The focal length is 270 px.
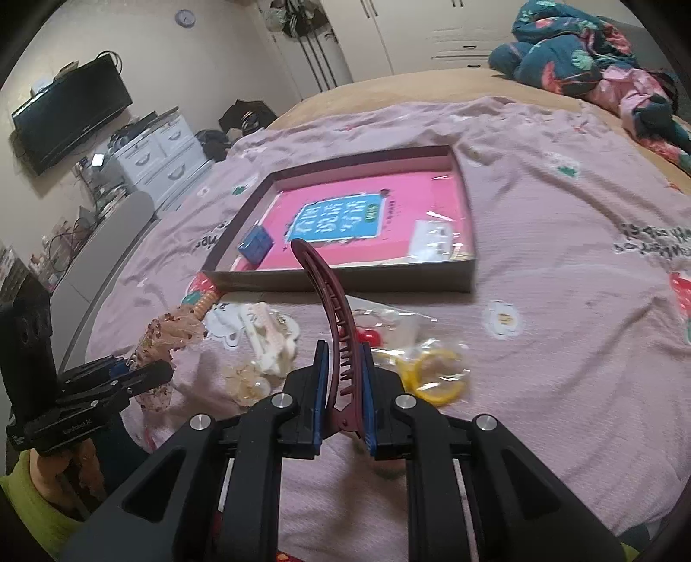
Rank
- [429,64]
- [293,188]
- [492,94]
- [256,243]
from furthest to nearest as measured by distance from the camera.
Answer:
[429,64], [492,94], [293,188], [256,243]

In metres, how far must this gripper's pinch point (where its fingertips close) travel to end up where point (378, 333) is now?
0.06

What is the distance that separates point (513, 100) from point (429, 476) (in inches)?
29.31

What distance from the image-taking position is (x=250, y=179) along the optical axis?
19.88 inches

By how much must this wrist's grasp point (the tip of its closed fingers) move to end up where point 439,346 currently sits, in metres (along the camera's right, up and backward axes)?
(0.070, -0.009, -0.052)

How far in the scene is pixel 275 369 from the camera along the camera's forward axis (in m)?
0.19

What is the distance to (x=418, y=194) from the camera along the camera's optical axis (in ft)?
1.03

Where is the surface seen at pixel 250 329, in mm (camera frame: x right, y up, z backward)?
(-82, -40, -222)

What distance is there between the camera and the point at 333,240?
12.06 inches

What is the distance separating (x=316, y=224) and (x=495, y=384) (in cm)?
27.3

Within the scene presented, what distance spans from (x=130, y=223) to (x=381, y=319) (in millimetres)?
1305

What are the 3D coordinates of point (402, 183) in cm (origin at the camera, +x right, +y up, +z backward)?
(8.2, 13.9, -34.2)

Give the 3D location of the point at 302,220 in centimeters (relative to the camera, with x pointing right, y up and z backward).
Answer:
(-5.4, 8.6, -35.0)

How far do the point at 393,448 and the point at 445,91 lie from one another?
1038 millimetres

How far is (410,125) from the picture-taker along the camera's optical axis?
45.9 cm

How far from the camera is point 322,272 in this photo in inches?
4.93

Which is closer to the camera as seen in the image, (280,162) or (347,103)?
(280,162)

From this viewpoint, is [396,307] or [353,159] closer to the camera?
[396,307]

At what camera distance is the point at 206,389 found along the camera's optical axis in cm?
21.8

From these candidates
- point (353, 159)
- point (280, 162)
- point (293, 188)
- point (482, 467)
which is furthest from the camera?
point (280, 162)

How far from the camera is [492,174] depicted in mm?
287

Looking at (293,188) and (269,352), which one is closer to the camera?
(269,352)

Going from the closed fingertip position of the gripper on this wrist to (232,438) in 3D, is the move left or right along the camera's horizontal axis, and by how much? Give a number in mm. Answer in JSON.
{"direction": "left", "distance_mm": 34}

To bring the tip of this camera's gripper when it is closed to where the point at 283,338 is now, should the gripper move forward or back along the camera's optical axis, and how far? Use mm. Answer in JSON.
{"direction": "forward", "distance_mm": 79}

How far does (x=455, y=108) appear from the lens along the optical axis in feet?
1.53

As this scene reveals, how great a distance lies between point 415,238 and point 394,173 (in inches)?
6.57

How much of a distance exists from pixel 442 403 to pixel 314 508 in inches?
4.53
